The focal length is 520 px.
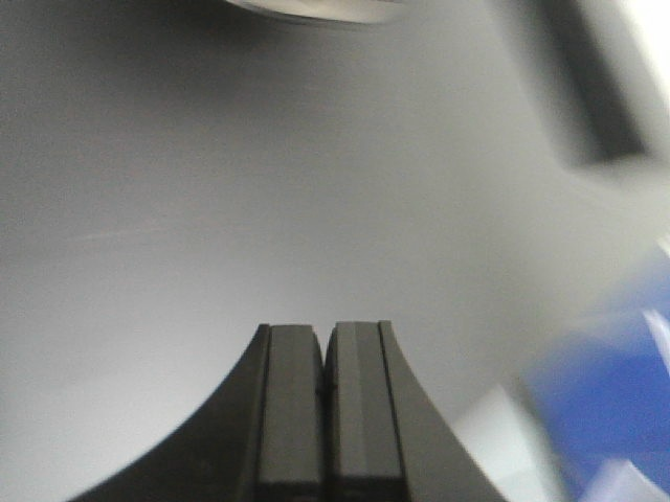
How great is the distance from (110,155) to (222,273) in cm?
7.5

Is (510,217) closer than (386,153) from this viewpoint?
No

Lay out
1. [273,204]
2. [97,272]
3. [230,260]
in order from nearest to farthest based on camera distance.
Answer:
[97,272] < [230,260] < [273,204]

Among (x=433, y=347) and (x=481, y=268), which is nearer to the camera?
(x=433, y=347)

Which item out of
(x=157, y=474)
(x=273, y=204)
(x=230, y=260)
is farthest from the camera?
(x=273, y=204)

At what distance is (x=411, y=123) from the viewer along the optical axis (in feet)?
1.302

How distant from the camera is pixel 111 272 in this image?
0.731ft

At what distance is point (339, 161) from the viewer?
0.334 meters

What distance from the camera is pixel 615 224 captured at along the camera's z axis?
591 millimetres

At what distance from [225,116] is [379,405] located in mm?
231

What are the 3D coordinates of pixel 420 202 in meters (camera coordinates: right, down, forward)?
(0.070, -0.019, 0.373)

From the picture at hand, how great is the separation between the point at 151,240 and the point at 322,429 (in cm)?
17.8

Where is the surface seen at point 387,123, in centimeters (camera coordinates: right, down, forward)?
(4.7, -7.7, 37.9)

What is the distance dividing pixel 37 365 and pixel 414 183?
26.3 centimetres

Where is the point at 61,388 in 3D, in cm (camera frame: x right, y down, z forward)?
(-9.9, 6.1, 19.8)

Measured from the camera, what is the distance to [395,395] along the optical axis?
0.287 ft

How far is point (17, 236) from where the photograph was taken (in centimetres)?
20.5

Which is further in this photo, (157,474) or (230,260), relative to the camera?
(230,260)

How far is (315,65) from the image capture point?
1.149ft

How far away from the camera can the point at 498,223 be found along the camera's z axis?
427 millimetres

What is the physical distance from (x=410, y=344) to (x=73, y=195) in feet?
0.679

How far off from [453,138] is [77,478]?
34.9 cm

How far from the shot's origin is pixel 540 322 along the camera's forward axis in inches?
16.51
